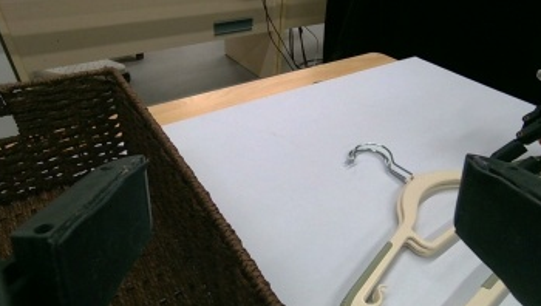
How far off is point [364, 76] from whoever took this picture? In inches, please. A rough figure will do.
Depth: 25 inches.
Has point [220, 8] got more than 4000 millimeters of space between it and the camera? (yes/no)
no
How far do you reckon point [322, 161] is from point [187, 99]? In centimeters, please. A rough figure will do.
About 27 centimeters, straight-line.
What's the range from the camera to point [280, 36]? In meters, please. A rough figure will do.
Somewhere near 1.76 meters.
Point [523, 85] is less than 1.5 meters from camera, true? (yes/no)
yes
